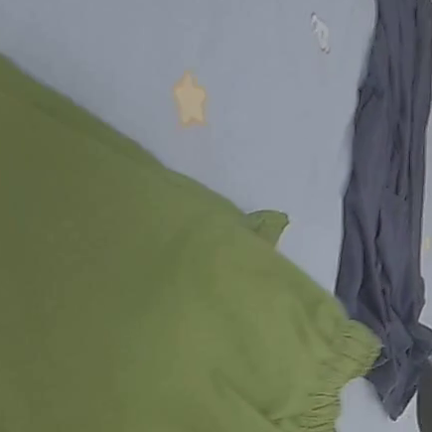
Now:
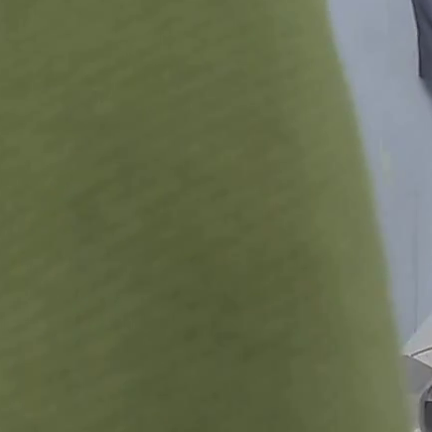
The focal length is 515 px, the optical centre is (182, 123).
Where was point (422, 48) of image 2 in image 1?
[345, 258]
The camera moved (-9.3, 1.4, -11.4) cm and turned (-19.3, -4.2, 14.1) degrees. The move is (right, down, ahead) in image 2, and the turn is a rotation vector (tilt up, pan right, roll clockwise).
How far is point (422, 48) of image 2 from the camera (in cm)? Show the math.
In image 1: (345, 258)
Lens distortion: too large to triangulate
Depth ~ 60.9 cm
